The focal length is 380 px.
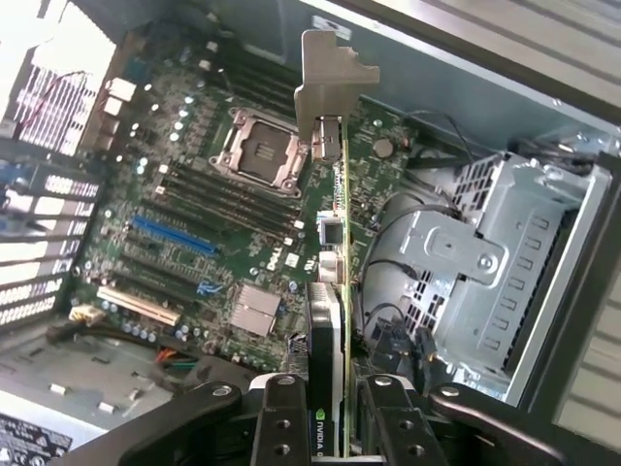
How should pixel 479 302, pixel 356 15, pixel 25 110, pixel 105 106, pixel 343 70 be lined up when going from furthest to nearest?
pixel 105 106, pixel 479 302, pixel 25 110, pixel 356 15, pixel 343 70

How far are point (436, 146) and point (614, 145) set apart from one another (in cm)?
17.5

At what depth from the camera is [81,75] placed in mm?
330

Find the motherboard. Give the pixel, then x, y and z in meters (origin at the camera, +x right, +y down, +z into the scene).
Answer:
(194, 215), at (-0.121, -0.024, 0.401)

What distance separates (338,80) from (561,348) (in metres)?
0.249

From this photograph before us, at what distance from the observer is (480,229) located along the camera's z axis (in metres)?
0.331

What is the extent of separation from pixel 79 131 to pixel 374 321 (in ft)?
1.131

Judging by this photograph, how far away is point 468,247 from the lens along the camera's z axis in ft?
1.081

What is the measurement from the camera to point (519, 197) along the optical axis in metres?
0.327

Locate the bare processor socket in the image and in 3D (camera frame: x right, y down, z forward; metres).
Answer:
[262, 149], at (-0.049, -0.092, 0.401)

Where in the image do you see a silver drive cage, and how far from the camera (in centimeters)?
[485, 263], 33.0 centimeters

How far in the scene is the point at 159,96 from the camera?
1.308ft

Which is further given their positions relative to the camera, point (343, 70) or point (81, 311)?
point (81, 311)

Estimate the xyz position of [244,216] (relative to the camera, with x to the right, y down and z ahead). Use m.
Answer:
(-0.069, -0.021, 0.402)

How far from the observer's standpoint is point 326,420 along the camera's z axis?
0.409ft

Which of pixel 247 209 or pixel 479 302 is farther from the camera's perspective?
pixel 247 209

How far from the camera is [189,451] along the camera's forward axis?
88mm

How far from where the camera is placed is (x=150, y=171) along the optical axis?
40.0 cm

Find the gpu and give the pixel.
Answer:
(334, 292)

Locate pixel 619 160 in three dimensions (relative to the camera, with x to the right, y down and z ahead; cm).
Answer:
(21.7, -5.4, 26.5)

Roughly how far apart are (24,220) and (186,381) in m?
0.186
